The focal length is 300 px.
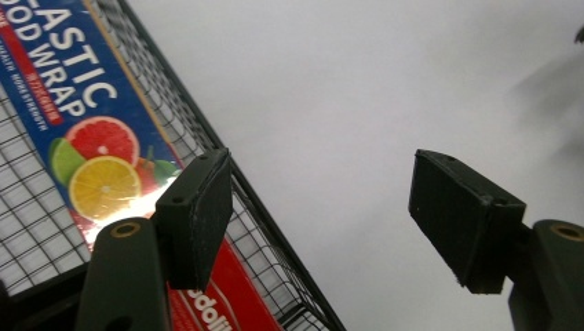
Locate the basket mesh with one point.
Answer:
[276, 231]

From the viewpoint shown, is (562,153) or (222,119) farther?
(562,153)

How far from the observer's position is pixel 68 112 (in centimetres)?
13.9

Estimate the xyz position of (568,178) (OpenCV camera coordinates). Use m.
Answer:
(0.240, 0.011, 0.258)

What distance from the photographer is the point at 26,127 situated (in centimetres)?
13.6

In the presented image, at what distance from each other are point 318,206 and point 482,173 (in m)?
0.14

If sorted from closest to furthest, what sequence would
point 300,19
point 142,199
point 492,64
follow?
point 142,199 → point 300,19 → point 492,64

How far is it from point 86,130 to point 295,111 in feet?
0.44

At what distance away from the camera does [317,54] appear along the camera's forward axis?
0.788ft

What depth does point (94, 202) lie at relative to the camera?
133 mm

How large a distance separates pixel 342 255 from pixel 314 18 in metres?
0.19

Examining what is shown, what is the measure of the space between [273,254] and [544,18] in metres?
0.35

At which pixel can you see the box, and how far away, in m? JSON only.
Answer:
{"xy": [103, 171], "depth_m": 0.136}

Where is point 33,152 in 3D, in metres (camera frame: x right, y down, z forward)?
(-0.165, -0.009, 0.189)

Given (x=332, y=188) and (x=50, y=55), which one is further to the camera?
(x=332, y=188)

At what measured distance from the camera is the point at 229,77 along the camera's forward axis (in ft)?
0.73

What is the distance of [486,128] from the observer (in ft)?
0.84

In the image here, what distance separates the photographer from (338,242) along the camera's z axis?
0.21 m

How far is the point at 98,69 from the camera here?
5.75 inches
